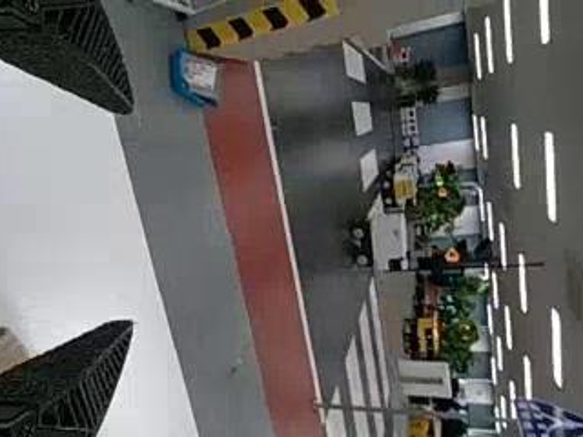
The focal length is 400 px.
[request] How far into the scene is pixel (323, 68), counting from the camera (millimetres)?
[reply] 4840 millimetres.
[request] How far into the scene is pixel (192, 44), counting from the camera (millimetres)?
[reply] 2067 millimetres.
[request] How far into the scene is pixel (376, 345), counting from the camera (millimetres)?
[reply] 6210 millimetres.
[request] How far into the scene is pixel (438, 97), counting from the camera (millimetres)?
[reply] 13537 millimetres.
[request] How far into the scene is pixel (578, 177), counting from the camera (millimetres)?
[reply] 4522 millimetres.
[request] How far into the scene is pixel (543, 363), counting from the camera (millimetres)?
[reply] 6846 millimetres.
